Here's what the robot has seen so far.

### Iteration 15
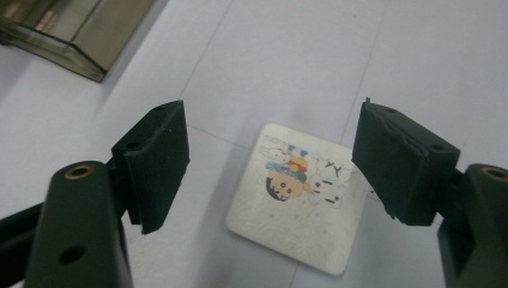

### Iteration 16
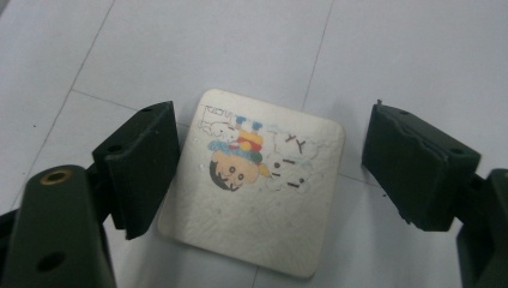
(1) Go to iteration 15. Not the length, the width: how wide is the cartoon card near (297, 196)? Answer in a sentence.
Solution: I'd put it at 2.3 inches.
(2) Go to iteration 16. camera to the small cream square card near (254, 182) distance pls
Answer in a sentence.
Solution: That's 3.7 inches.
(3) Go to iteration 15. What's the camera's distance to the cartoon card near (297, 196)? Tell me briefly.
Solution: Maybe 4.8 inches.
